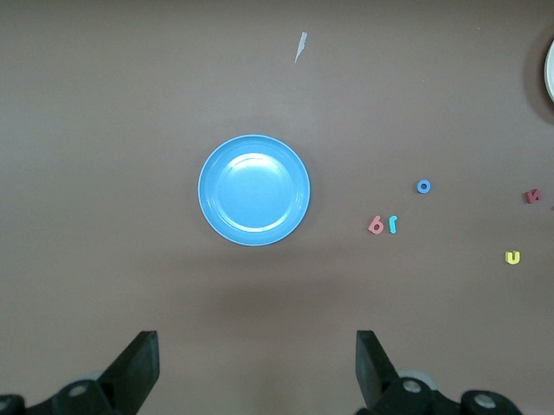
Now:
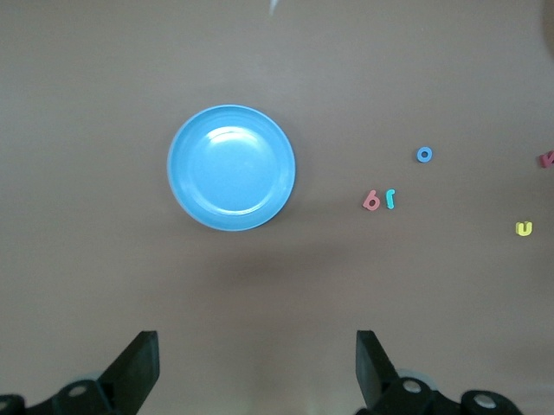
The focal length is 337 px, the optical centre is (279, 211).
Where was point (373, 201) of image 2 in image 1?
[377, 225]
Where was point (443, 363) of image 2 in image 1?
[439, 382]
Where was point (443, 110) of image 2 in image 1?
[440, 148]
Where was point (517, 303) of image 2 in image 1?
[508, 327]
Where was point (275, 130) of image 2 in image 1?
[294, 158]
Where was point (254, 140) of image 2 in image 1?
[274, 166]
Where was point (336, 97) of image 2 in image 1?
[348, 133]
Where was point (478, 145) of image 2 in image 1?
[471, 181]
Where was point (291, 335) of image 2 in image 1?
[297, 348]
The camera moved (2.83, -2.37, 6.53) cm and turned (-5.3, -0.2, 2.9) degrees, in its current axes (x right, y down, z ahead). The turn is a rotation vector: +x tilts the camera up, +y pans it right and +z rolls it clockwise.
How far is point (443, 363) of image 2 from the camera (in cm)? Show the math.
Same point in image 1: (439, 382)
Lens distortion: small
Without the rotation = (439, 382) rotated by (5.3, 0.2, -2.9) degrees = (441, 337)
Parallax in y = 337 - 363 = -26 px
Pixels from centre = 337 - 211 = 126 px
Depth = (focal length * move down - pixels from centre * move ahead) / parallax = (337 * (-2.37) - 126 * 6.53) / (-26) = (-798.69 - 822.78) / (-26) = -1621.47 / (-26) = 62.4 cm
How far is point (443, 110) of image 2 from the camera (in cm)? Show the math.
Same point in image 1: (440, 148)
Lens distortion: small
Without the rotation = (440, 148) rotated by (5.3, 0.2, -2.9) degrees = (441, 107)
Parallax in y = 107 - 110 = -3 px, too small to triangulate
Depth ≈ 53.7 cm
